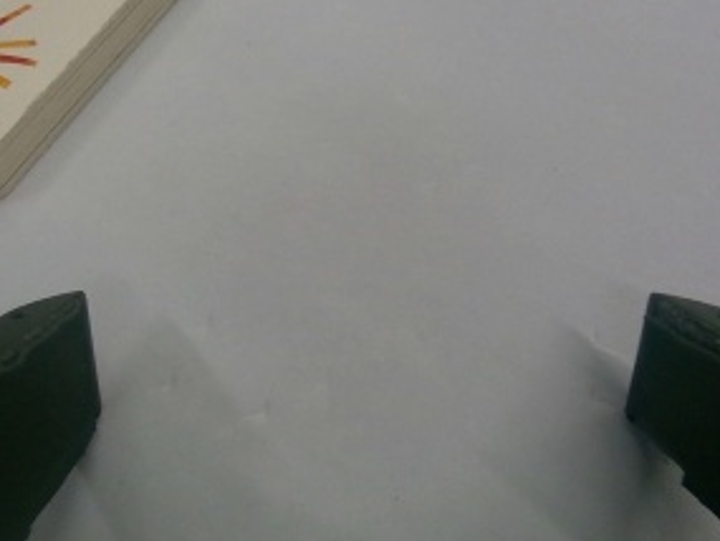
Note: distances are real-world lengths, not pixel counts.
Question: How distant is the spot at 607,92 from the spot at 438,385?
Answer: around 3.4 inches

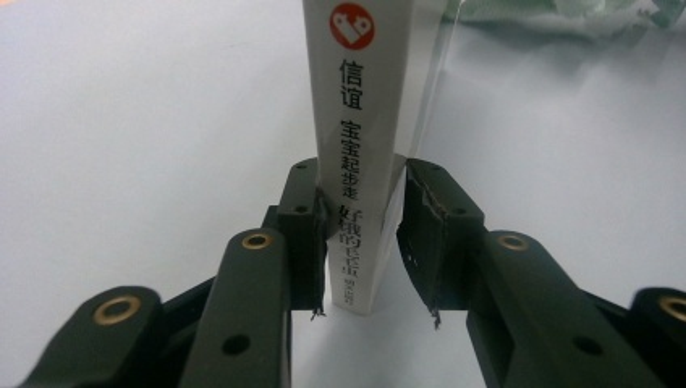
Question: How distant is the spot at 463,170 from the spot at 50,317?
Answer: around 7.8 inches

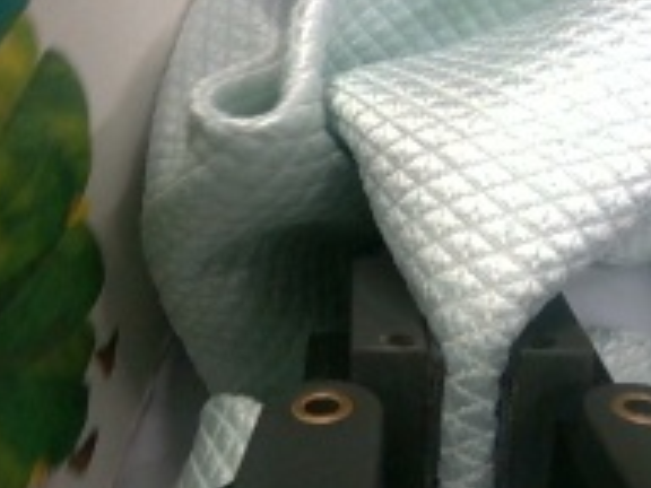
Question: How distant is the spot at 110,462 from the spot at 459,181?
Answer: around 2.5 inches

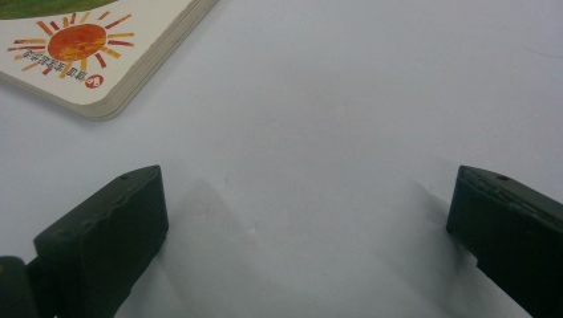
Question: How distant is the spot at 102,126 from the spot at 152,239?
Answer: around 2.4 inches

